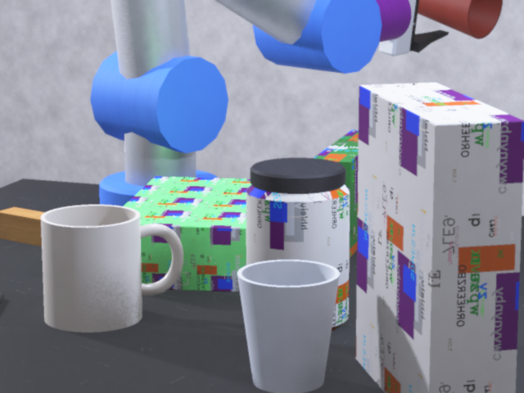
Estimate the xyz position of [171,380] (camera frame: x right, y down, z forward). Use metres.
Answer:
(-0.066, 0.135, 1.103)

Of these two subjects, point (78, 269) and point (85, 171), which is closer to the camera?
point (78, 269)

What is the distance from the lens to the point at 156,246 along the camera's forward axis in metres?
1.329

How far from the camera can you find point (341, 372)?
44.02 inches

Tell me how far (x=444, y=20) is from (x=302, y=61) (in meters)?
0.284

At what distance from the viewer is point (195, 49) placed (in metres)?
4.202

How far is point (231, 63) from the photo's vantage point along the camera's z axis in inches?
163.55

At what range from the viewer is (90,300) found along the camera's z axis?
121.1cm

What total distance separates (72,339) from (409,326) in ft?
1.037

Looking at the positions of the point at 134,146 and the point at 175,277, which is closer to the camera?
the point at 175,277

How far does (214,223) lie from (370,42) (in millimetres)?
474

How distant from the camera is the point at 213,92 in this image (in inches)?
62.68

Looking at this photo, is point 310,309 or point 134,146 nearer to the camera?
point 310,309

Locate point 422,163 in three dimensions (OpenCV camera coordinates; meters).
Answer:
(0.103, -0.021, 0.965)

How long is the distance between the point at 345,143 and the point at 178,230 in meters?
0.257

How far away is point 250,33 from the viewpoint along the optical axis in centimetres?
410.7

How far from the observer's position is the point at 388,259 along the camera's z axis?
104.9 centimetres
